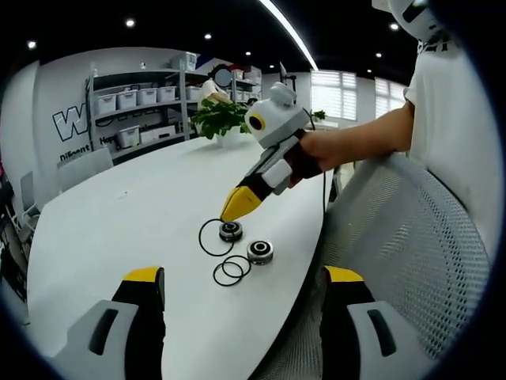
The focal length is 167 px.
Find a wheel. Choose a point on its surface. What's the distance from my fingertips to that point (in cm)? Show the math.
Where the fingertips would meet: pixel (254, 270), depth: about 11.6 cm
Wheel: pixel (231, 231), depth: about 28.4 cm
Ahead = object depth - fingertip depth = 28.4 - 11.6 = 16.8 cm
Right of the fingertips: about -3.5 cm
Down from the fingertips: about 0.9 cm
Straight-line distance = sqrt(ahead^2 + right^2 + down^2) = sqrt(16.8^2 + (-3.5)^2 + 0.9^2) = 17.2 cm
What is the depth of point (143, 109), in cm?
192.4
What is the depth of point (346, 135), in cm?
21.2
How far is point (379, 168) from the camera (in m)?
0.23
